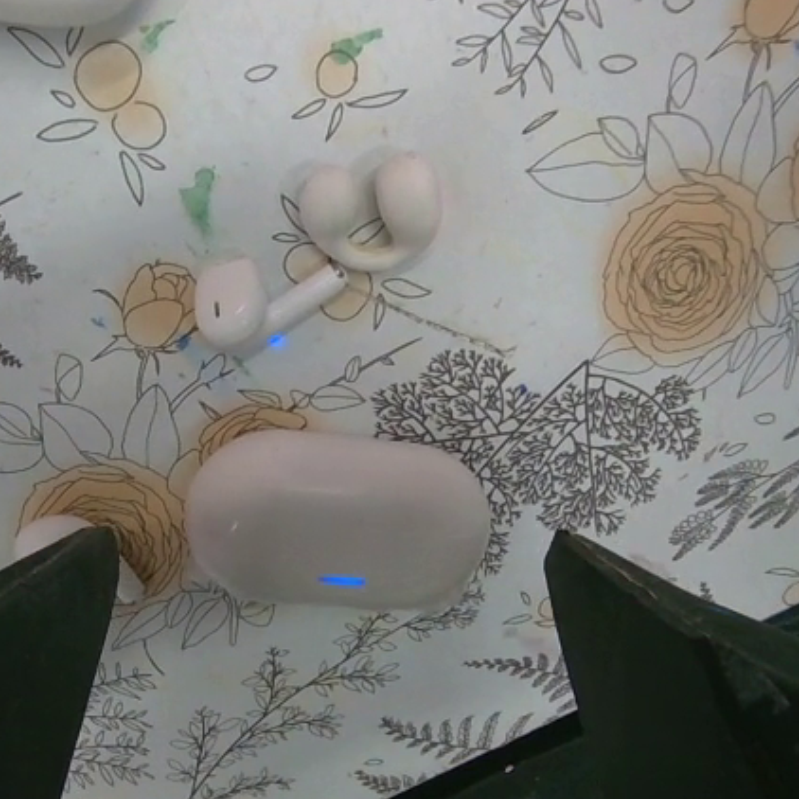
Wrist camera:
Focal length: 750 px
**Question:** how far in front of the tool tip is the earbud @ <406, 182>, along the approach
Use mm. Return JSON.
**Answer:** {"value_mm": 49}

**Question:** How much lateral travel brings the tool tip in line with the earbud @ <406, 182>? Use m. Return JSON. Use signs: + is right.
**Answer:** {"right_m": 0.014}

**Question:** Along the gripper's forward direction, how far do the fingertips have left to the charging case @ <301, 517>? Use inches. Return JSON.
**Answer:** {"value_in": 0.3}

